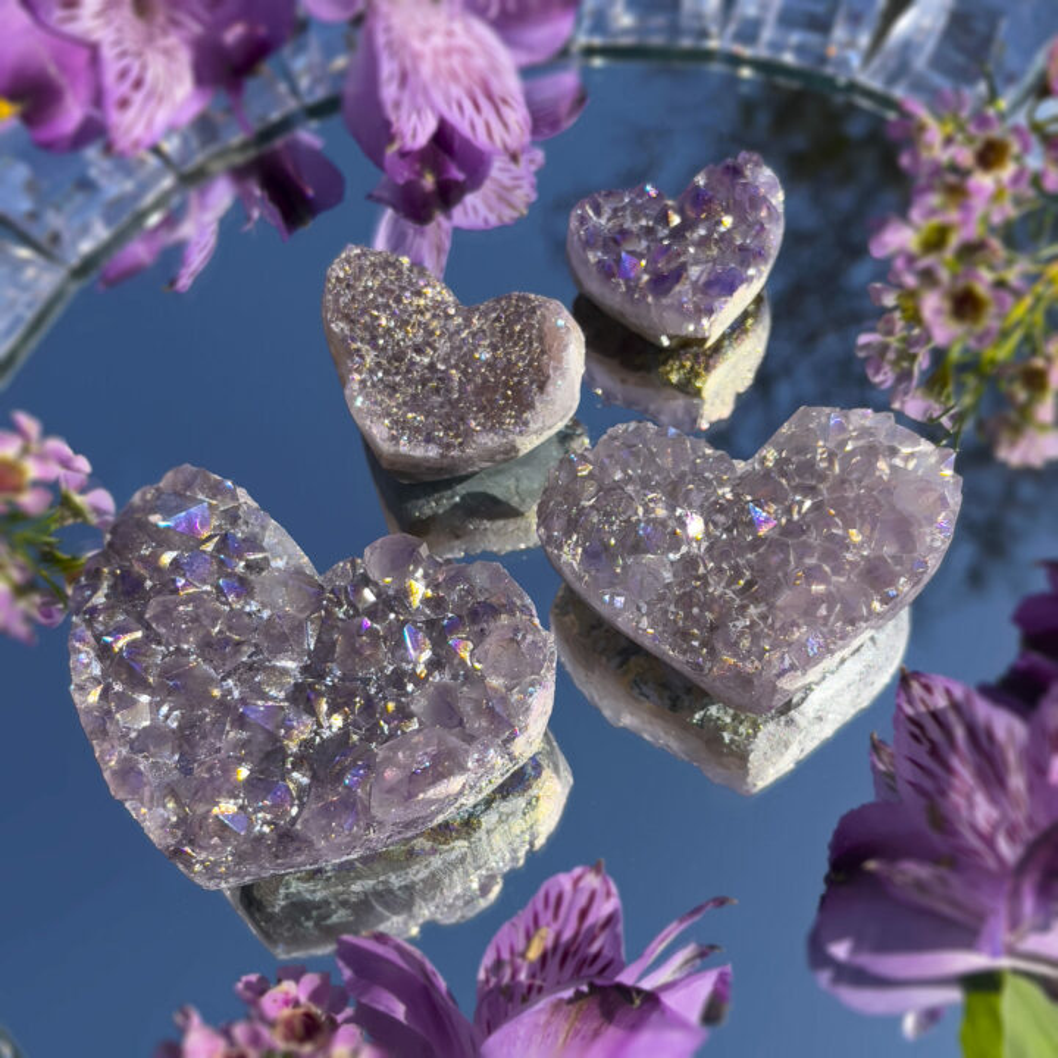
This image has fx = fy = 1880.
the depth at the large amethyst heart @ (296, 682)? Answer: 25.0 cm
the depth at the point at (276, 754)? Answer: 24.6 cm
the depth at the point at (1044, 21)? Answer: 22.2 cm
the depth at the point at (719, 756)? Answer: 26.8 cm
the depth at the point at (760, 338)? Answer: 29.0 cm
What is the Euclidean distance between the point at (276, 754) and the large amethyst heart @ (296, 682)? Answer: 1.0 cm
